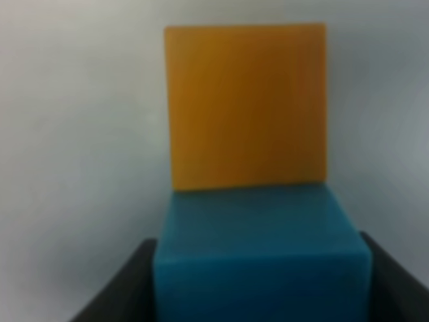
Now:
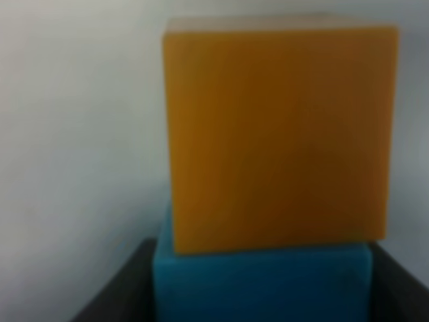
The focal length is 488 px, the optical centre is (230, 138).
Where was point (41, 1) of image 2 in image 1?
[63, 34]
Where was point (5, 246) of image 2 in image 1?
[48, 223]
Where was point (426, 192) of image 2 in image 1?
[371, 156]
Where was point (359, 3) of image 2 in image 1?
[301, 15]
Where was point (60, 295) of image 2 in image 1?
[92, 260]
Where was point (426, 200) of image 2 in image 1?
[373, 163]
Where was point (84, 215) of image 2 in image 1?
[107, 194]
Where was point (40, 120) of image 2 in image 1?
[68, 123]
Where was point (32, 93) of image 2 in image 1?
[61, 102]
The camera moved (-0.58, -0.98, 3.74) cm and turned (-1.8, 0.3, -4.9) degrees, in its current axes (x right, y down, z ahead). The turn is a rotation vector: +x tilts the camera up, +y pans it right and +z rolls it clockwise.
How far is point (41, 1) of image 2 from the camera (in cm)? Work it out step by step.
In image 1: (63, 34)
Lens distortion: small
Without the rotation = (63, 34) rotated by (1.8, -0.3, 4.9) degrees = (69, 4)
Shift in x = 69 - 41 = 28 px
Pixels from centre = 69 - 230 = -161 px
Depth = (focal length * move right - pixels from centre * move ahead) / shift = (488 * (-0.58) - (-161) * 3.74) / 28 = (-283.04 - (-602.14)) / 28 = 319.1 / 28 = 11.4 cm
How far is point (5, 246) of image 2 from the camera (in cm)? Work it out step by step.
In image 1: (48, 223)
Lens distortion: small
Without the rotation = (48, 223) rotated by (1.8, -0.3, 4.9) degrees = (40, 192)
Shift in y = 192 - 246 = -54 px
Pixels from centre = 192 - 138 = 54 px
Depth = (focal length * move down - pixels from centre * move ahead) / shift = (488 * (-0.98) - 54 * 3.74) / (-54) = (-478.24 - 201.96) / (-54) = -680.2 / (-54) = 12.6 cm
